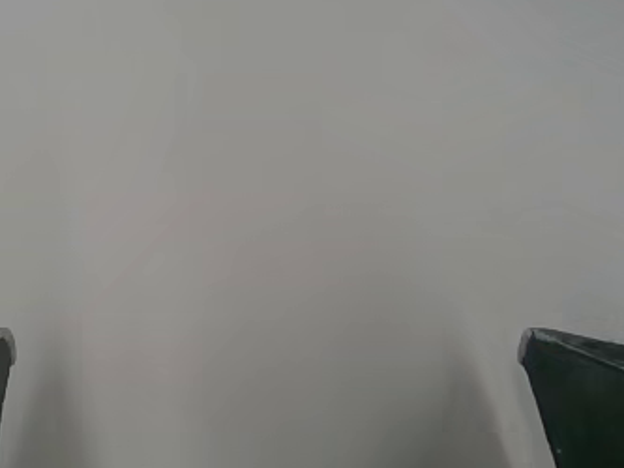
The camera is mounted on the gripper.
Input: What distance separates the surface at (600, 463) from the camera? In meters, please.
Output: 0.086 meters
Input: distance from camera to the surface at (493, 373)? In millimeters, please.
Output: 119 millimeters
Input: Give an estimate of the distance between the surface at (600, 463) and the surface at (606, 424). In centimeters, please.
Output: 0.5 centimeters
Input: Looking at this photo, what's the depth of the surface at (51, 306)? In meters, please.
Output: 0.118 meters
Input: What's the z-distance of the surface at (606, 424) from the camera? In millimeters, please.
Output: 84 millimeters
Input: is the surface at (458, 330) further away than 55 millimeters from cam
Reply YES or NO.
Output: YES
